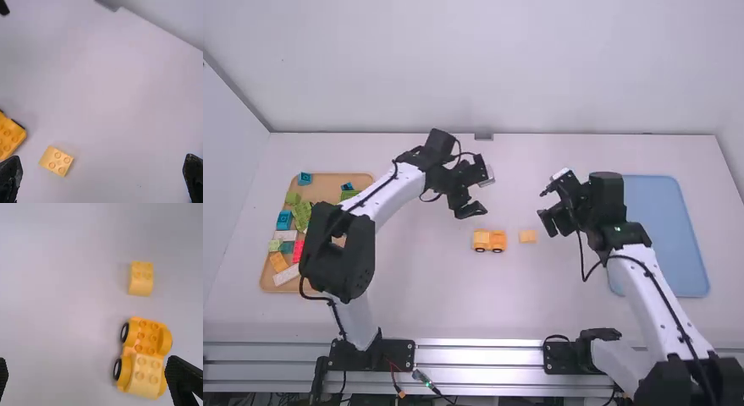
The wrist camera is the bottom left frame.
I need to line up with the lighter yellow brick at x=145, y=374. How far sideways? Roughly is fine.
right: 7 cm

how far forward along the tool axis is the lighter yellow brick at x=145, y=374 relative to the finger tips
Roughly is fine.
about 6 cm

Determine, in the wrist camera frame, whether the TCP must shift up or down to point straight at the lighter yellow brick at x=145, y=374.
down

